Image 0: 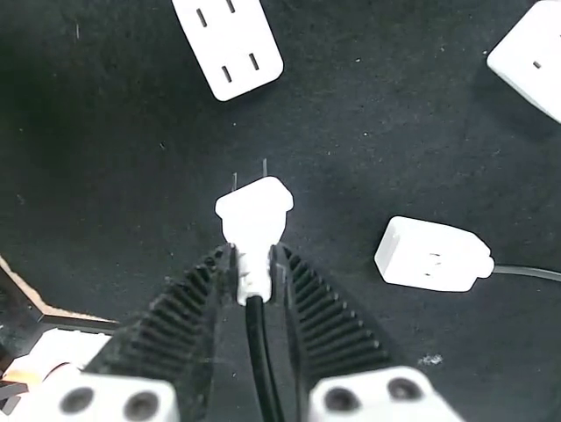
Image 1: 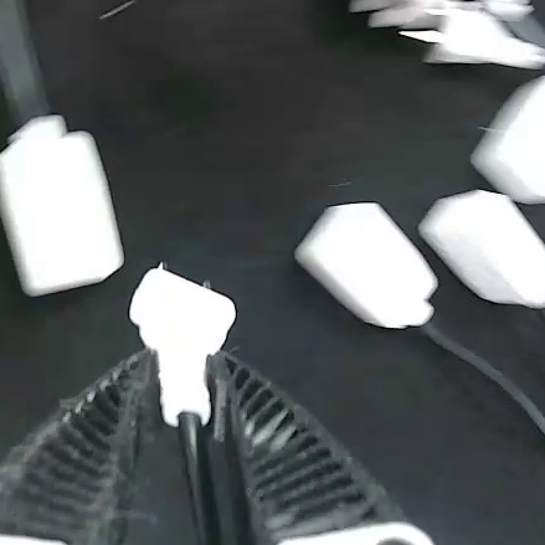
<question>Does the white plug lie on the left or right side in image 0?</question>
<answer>Right</answer>
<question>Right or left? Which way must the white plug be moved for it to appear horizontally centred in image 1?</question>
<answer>Left</answer>
